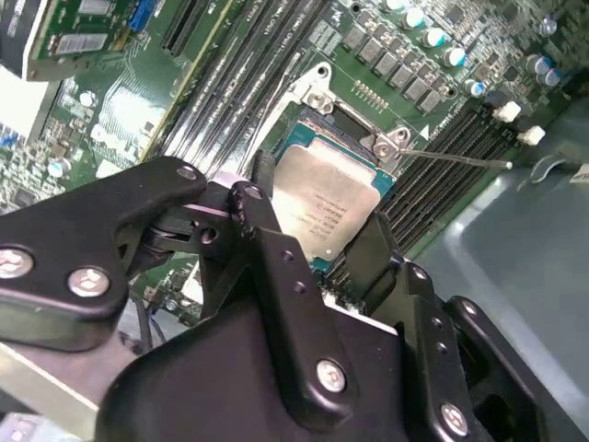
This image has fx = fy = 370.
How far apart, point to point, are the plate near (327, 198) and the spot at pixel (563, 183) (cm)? About 13.0 cm, straight-line.
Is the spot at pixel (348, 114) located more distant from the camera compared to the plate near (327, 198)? yes
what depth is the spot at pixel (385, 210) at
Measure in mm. 225 mm, roughly.
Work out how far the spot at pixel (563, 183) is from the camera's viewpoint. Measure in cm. Close to 18.2 cm.
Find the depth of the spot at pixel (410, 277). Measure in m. 0.117 m from the camera.
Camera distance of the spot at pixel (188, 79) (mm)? It's 162 mm away.
